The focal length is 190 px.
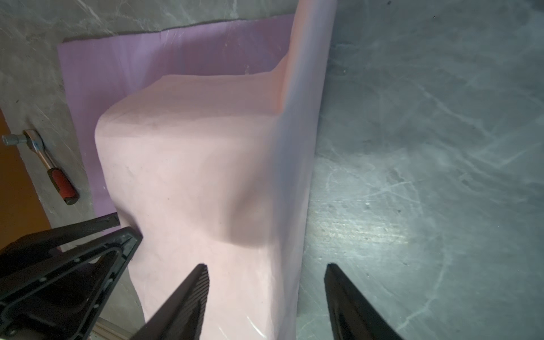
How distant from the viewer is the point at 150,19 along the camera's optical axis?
18.5cm

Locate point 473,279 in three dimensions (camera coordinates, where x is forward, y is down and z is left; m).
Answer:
(0.131, 0.074, -0.142)

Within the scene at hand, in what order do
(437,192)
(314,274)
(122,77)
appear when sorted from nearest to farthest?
(437,192), (314,274), (122,77)

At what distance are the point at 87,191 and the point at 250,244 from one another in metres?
0.364

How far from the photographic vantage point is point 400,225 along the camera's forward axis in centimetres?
14.1

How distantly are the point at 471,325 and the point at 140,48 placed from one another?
14.22 inches

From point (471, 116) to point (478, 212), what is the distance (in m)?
0.058

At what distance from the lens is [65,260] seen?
0.118 meters

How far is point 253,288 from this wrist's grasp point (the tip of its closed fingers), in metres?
0.031

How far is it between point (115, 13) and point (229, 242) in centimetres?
25.2

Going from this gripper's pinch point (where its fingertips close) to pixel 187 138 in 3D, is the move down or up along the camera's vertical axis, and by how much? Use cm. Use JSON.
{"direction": "up", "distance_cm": 6.4}

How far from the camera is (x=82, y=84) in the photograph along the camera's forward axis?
25.4 cm

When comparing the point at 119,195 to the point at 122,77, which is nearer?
the point at 119,195

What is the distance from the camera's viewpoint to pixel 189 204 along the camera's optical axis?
11.7cm

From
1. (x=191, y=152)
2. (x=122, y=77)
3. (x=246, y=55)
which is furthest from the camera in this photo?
(x=122, y=77)

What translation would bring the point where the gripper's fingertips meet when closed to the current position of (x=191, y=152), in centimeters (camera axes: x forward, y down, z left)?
(1.2, -5.6, 4.0)

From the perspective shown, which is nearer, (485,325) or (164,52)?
(485,325)

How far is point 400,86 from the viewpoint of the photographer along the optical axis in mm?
121

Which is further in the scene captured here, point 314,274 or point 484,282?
point 314,274

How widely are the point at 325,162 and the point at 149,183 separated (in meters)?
0.126

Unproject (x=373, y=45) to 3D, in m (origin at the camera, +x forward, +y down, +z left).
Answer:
(0.121, -0.071, -0.068)

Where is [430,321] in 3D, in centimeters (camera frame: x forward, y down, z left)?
(14.9, 11.5, -12.9)

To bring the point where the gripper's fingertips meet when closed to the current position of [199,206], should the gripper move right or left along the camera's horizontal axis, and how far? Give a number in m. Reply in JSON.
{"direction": "left", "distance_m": 0.039}

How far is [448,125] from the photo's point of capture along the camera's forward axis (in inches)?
4.57

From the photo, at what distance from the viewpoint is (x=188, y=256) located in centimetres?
13.1

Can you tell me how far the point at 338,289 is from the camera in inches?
3.06

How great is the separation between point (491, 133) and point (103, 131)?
0.237m
